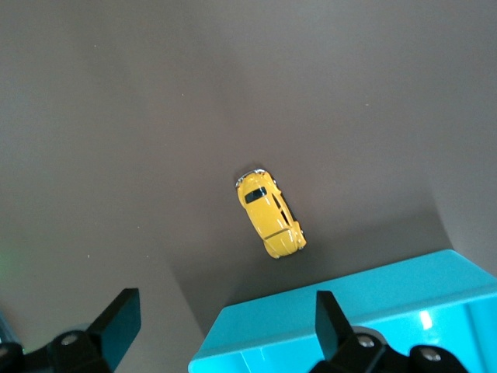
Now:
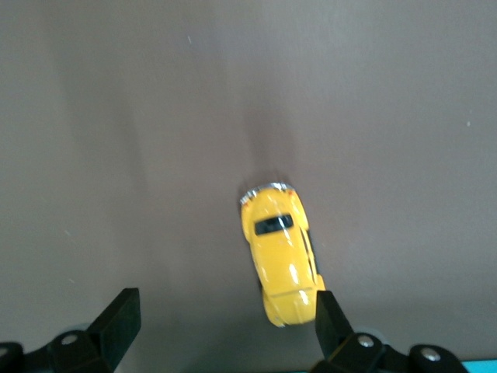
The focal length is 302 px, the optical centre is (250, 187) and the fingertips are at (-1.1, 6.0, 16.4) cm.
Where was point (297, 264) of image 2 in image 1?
[276, 215]
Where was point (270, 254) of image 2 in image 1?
[258, 213]
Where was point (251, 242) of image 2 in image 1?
[246, 208]
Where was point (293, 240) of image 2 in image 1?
[270, 201]
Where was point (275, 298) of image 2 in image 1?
[267, 240]
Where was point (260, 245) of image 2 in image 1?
[251, 209]
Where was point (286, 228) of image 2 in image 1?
[265, 195]
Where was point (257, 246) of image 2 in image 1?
[249, 210]
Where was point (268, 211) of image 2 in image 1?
[251, 188]
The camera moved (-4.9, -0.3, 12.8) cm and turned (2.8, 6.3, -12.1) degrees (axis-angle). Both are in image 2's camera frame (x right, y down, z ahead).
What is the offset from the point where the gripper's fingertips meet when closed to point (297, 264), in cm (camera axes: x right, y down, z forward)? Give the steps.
Same point in image 1: (276, 215)
Lens distortion: small
Corrected for the turn = (276, 215) rotated by (-2.8, -6.3, 12.1) degrees = (235, 231)
Disparity in x = 235 - 297 = -62 px
Pixels from centre = 235 - 250 = -15 px
Depth = (focal length · move right - pixels from centre · move ahead) / disparity = (302 · (-4.9) - (-15) · 12.8) / (-62) = (-1479.8 - (-192)) / (-62) = -1287.8 / (-62) = 20.8 cm
Right of the camera = (x - centre x) · depth / focal length = (297 - 250) · 20.8 / 302 = 3.2 cm
Down from the camera = (y - centre y) · depth / focal length = (264 - 187) · 20.8 / 302 = 5.3 cm
From the fingertips = (right, down, depth) - fingertips = (3.2, 5.3, 20.8) - (-1.1, 6.0, 16.4) = (4.3, -0.7, 4.4) cm
Between the fingers? no
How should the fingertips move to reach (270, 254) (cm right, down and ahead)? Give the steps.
Same point in image 1: (258, 213)
Lens distortion: small
Corrected for the turn = (258, 213) rotated by (-2.8, -6.3, 12.1) degrees = (218, 226)
Disparity in x = 218 - 270 = -52 px
Pixels from centre = 218 - 250 = -32 px
Depth = (focal length · move right - pixels from centre · move ahead) / disparity = (302 · (-4.9) - (-32) · 12.8) / (-52) = (-1479.8 - (-409.6)) / (-52) = -1070.2 / (-52) = 20.6 cm
Right of the camera = (x - centre x) · depth / focal length = (270 - 250) · 20.6 / 302 = 1.4 cm
Down from the camera = (y - centre y) · depth / focal length = (254 - 187) · 20.6 / 302 = 4.6 cm
From the fingertips = (right, down, depth) - fingertips = (1.4, 4.6, 20.6) - (-1.1, 6.0, 16.4) = (2.5, -1.4, 4.2) cm
Between the fingers? no
